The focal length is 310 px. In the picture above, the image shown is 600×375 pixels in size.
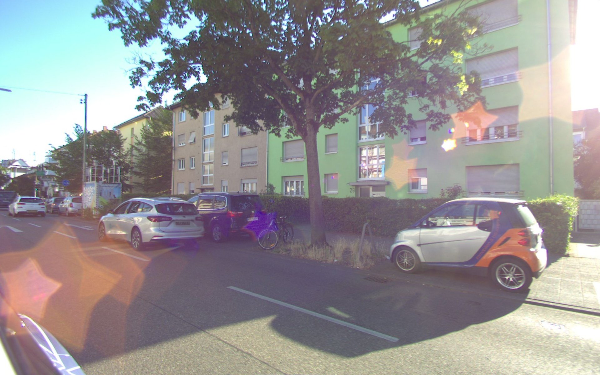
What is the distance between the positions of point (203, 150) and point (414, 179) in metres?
22.8

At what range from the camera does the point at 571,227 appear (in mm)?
8182

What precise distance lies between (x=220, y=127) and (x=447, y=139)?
21.3 meters

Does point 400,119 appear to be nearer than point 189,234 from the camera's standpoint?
No

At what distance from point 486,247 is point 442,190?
12.2 meters

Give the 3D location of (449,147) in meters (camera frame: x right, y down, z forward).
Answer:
(8.24, -2.02, 16.64)

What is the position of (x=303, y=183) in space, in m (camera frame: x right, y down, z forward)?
(0.60, -0.24, 23.31)

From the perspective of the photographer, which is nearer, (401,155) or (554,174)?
(554,174)

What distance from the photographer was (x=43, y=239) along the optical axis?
11829 millimetres

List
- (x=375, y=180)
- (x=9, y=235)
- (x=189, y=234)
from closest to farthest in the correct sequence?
(x=189, y=234) → (x=9, y=235) → (x=375, y=180)

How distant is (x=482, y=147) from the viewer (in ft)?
51.3

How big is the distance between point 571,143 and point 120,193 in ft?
81.9

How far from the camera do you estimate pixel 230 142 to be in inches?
1177

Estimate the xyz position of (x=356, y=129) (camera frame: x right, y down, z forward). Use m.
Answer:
(4.05, -3.68, 20.62)

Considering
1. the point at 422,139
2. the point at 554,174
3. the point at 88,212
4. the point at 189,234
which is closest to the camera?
the point at 189,234

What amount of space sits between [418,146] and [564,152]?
21.2ft

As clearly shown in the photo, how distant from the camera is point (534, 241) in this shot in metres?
5.14

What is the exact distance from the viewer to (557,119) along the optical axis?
1376cm

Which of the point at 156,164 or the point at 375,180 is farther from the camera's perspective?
the point at 156,164

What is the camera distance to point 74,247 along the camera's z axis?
9797 millimetres

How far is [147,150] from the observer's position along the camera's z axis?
35.6 m

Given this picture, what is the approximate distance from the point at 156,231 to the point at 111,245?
9.39 ft

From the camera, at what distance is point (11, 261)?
733cm
